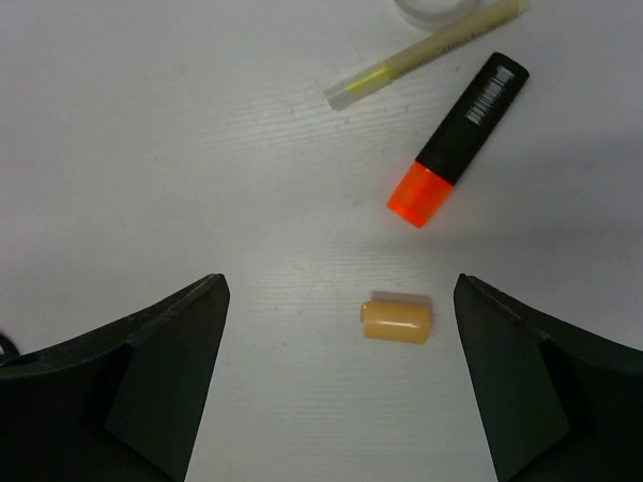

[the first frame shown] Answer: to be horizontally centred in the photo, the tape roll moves left.
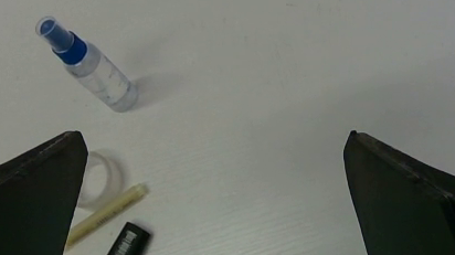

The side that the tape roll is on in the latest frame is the left.
